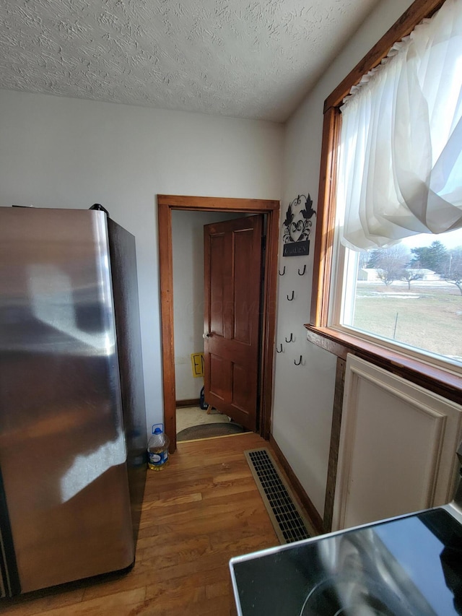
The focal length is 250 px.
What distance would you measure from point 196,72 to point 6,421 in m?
1.92

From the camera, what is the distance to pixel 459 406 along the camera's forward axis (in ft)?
2.14

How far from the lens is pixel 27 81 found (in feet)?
4.76

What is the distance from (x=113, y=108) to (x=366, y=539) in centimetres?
243

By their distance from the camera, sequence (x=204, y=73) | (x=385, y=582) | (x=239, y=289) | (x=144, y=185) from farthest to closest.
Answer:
(x=239, y=289), (x=144, y=185), (x=204, y=73), (x=385, y=582)

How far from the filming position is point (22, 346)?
973mm

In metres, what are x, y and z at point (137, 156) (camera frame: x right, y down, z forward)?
(-0.65, -1.06, 1.73)

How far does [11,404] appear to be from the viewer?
3.27 ft

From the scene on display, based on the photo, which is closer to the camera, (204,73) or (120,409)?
(120,409)

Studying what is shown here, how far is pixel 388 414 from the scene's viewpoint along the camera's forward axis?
88 centimetres

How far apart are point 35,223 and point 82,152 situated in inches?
41.0

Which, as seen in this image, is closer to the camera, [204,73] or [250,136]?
[204,73]

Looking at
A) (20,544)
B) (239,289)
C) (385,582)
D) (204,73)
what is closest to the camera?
(385,582)

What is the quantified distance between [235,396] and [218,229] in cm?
167

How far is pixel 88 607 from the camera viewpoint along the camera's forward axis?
1.13 m

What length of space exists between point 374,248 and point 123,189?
163 centimetres

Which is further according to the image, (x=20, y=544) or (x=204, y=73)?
(x=204, y=73)

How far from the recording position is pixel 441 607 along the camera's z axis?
1.54 ft

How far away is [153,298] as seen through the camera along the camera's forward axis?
1892mm

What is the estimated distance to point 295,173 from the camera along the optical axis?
172 cm

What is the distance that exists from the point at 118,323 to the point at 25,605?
53.3 inches

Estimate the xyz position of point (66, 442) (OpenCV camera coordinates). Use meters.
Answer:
(-0.71, 0.58, 1.07)

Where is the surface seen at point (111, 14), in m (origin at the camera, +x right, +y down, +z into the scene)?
(-0.50, -1.23, 1.04)
